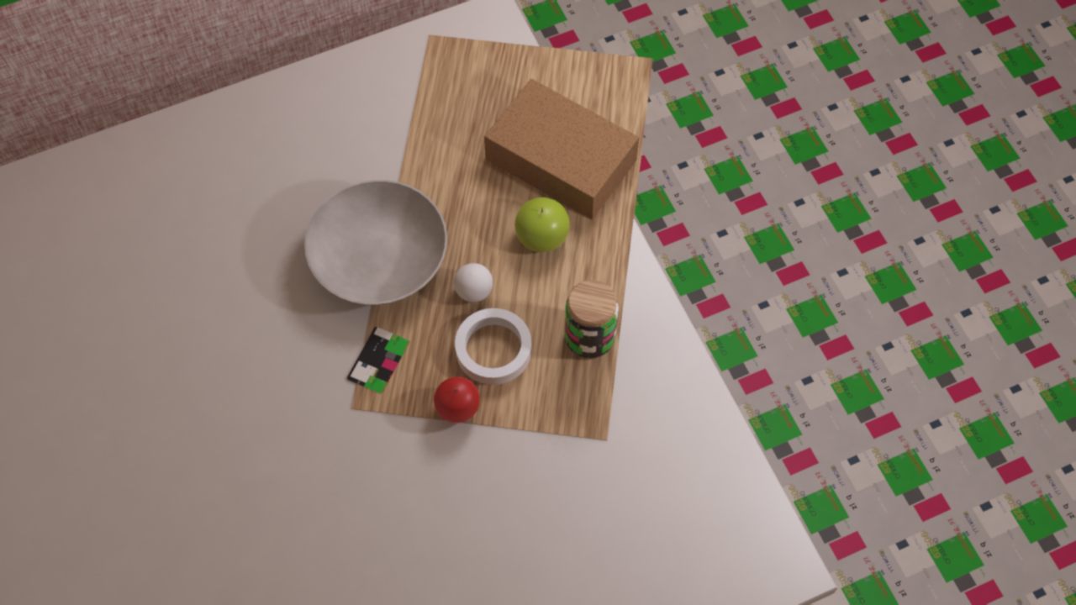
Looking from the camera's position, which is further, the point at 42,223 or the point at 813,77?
the point at 813,77

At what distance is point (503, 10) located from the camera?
217.6cm

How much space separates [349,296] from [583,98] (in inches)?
18.61

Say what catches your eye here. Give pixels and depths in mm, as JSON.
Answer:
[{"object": "card", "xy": [378, 360], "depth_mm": 1908}, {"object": "ball", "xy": [473, 282], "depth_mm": 1905}]

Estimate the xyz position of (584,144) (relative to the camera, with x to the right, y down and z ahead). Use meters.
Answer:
(0.066, -0.223, 1.990)

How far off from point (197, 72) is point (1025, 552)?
163.6 centimetres

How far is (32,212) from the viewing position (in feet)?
6.614

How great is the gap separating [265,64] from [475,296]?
601 mm

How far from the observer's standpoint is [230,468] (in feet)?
6.041

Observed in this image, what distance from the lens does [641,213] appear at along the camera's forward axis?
9.234 ft

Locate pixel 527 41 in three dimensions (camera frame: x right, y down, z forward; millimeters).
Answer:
(-16, -397, 2149)

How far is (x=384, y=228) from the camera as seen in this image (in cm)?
199.6

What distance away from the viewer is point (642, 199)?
2.829 meters

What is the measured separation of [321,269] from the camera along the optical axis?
194.2 cm

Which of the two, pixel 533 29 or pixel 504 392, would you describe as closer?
pixel 504 392

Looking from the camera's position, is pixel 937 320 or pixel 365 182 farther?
pixel 937 320

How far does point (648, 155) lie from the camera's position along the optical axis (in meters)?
2.877

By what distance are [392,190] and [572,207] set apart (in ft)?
0.844
